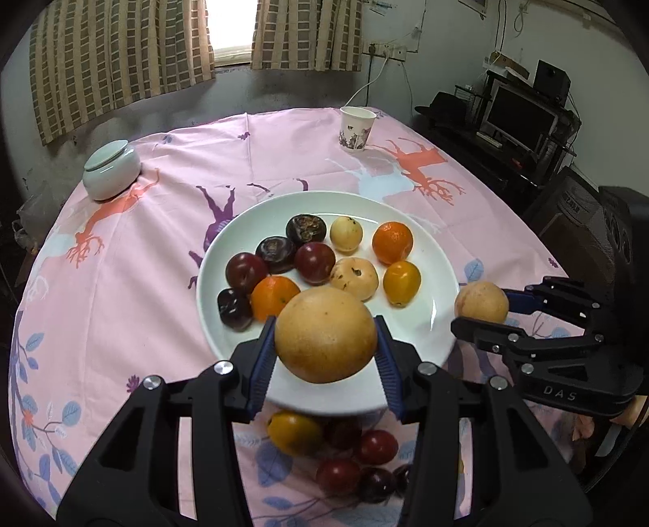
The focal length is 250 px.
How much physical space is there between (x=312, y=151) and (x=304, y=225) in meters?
0.254

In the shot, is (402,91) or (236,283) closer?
(236,283)

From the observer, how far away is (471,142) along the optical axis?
34.81 inches

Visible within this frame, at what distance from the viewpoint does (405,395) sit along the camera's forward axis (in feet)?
0.221

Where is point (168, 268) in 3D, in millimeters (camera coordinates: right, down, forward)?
(-183, 13, 252)

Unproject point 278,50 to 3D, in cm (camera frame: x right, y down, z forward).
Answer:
(-18.1, -80.6, 71.0)

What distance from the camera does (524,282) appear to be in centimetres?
26.9

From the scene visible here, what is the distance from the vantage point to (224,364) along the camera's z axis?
0.076 m

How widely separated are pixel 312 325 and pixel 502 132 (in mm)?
1603

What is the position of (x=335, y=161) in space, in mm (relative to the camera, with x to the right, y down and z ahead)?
(19, -173, 431)

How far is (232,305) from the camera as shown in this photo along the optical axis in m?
0.193

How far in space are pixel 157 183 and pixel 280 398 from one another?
1.385ft

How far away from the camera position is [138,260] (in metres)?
0.254

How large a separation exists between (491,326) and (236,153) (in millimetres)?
486

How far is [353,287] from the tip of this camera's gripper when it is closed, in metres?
0.094

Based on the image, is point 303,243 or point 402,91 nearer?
point 303,243

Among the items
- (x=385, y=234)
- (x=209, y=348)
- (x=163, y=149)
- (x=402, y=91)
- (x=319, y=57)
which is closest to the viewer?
(x=209, y=348)

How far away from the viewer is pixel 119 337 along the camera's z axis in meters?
0.186

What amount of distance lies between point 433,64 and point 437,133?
0.451 metres

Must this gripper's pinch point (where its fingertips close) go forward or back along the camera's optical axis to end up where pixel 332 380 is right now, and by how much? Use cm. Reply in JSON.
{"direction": "back", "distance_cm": 3.3}

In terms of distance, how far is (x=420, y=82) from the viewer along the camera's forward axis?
1050mm

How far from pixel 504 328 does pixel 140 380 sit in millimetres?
294

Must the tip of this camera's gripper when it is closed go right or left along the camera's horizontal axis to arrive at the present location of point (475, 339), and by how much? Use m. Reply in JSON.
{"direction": "right", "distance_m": 0.095}

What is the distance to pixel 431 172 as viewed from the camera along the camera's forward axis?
0.418 m

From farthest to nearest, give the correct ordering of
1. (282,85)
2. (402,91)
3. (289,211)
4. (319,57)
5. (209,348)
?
(402,91) > (282,85) > (319,57) > (289,211) > (209,348)

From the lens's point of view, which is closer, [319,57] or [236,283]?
[236,283]

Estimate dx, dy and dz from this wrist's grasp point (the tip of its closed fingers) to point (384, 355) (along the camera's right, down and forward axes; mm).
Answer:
(24, 4, -39)
